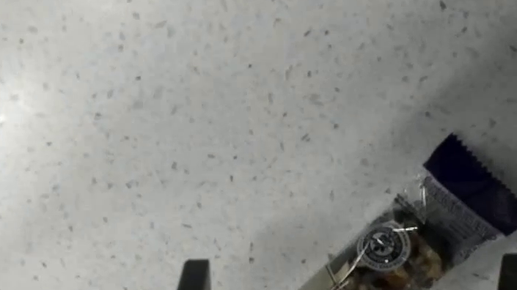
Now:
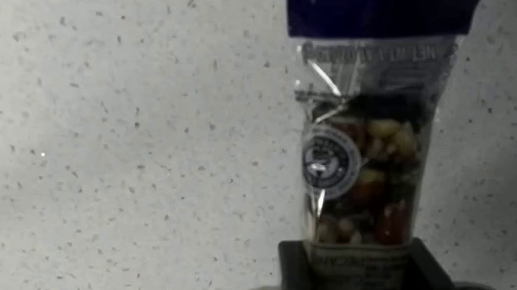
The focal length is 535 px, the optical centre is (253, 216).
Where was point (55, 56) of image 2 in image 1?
[167, 200]
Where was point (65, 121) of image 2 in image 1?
[178, 261]
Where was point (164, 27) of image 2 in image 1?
[277, 163]
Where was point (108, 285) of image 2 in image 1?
out of view
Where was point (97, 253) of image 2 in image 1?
out of view
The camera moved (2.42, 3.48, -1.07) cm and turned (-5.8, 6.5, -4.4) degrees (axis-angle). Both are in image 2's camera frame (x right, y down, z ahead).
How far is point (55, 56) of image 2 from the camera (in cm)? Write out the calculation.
In image 1: (167, 200)
Lens distortion: small
With the camera's turn undone = (167, 200) rotated by (5.8, -6.5, 4.4) degrees = (106, 135)
Parallax in y = 135 - 56 = 79 px
Pixels from centre = 135 - 216 = -81 px
Depth = (focal length * move down - pixels from centre * move ahead) / parallax = (535 * 3.48 - (-81) * (-1.07)) / 79 = (1861.8 - 86.67) / 79 = 1775.13 / 79 = 22.5 cm
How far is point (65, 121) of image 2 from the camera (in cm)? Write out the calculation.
In image 1: (178, 261)
Lens distortion: small
With the camera's turn undone = (178, 261) rotated by (5.8, -6.5, 4.4) degrees = (114, 199)
Parallax in y = 199 - 121 = 78 px
Pixels from centre = 199 - 216 = -17 px
Depth = (focal length * move down - pixels from centre * move ahead) / parallax = (535 * 3.48 - (-17) * (-1.07)) / 78 = (1861.8 - 18.19) / 78 = 1843.61 / 78 = 23.6 cm
